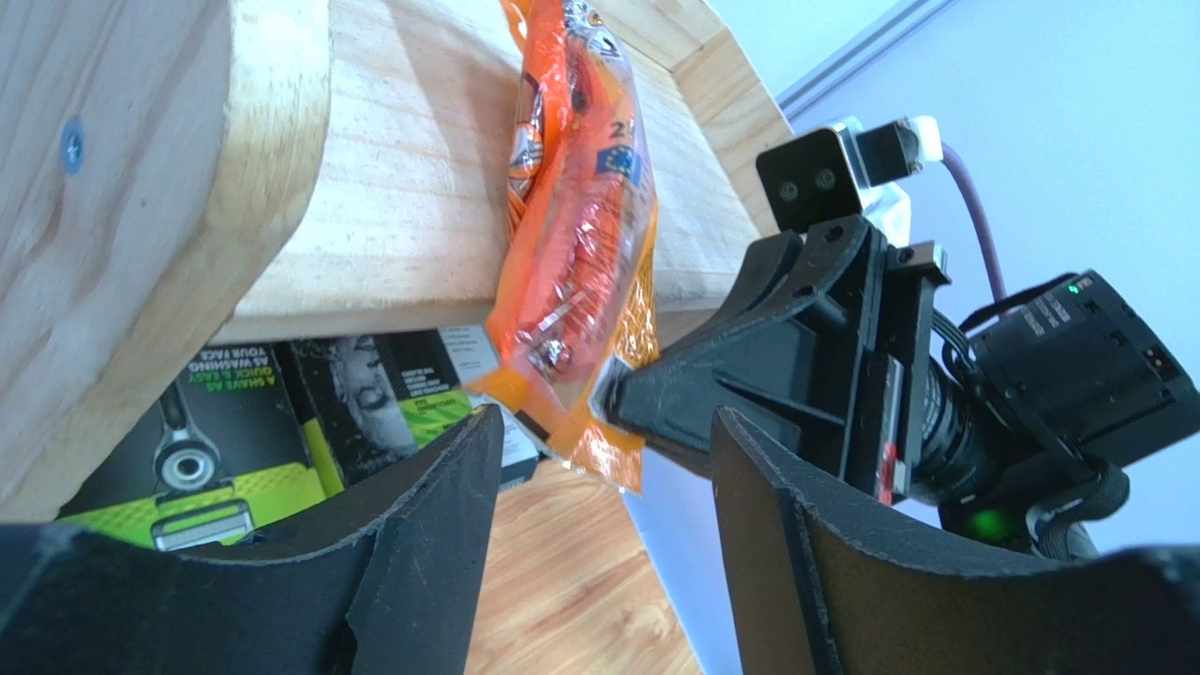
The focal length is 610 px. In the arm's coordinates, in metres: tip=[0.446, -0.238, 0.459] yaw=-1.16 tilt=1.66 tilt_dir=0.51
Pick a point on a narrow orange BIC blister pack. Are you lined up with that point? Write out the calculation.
Narrow orange BIC blister pack: at (573, 315)
Spot straight below the gripper: (564, 446)
Gap right in the image ≈ -0.017 m
Gap up in the image ≈ 0.022 m
Image right, in the arm's axes = (cos(yaw), sin(yaw)) = (cos(-1.16), sin(-1.16)) = (0.399, -0.917)
Image up, in the arm's axes = (-sin(yaw), cos(yaw)) = (0.917, 0.399)
Move = gap right × image right + gap up × image up = -0.017 × (0.399, -0.917) + 0.022 × (0.917, 0.399) = (0.013, 0.024) m
Goal = tip + move = (0.446, -0.238) + (0.013, 0.024) = (0.459, -0.214) m
Length of the move = √(0.013² + 0.024²) = 0.027 m
Lined up (within 0.02 m)? 0.027 ≥ 0.02, so no
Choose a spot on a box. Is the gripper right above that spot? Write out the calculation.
Box: at (206, 474)
Spot straight below the gripper: (564, 446)
Gap right in the image ≈ -0.050 m
Gap up in the image ≈ 0.043 m, after correcting for the viewing angle (in raw pixels, the point is below the landing spot)
Image right, in the arm's axes = (cos(yaw), sin(yaw)) = (cos(-1.16), sin(-1.16)) = (0.399, -0.917)
Image up, in the arm's axes = (-sin(yaw), cos(yaw)) = (0.917, 0.399)
Move = gap right × image right + gap up × image up = -0.050 × (0.399, -0.917) + 0.043 × (0.917, 0.399) = (0.019, 0.063) m
Goal = tip + move = (0.446, -0.238) + (0.019, 0.063) = (0.465, -0.175) m
Length of the move = √(0.019² + 0.063²) = 0.066 m
Lined up (within 0.02 m)? 0.066 ≥ 0.02, so no
